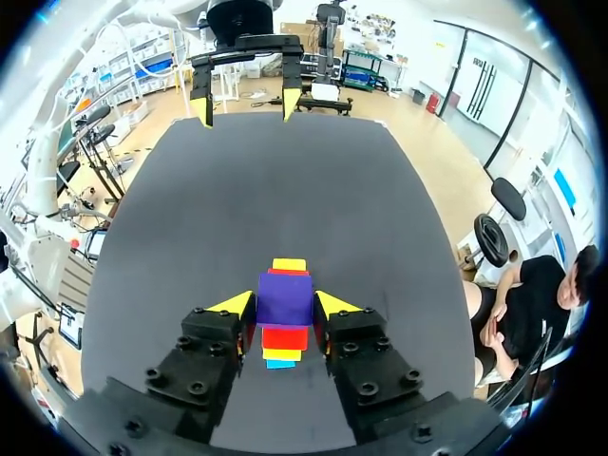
Q1. I want to know how far the purple cube at (284, 299) is from the camera. Answer in meters. Round it.
A1. 0.1 m

Q2. State how much farther from the camera the surface at (309, 85) is than the surface at (304, 335). Answer in meters. Round it.
A2. 2.2 m

Q3. depth of the surface at (413, 131)
Answer in meters. Round it.
A3. 2.2 m

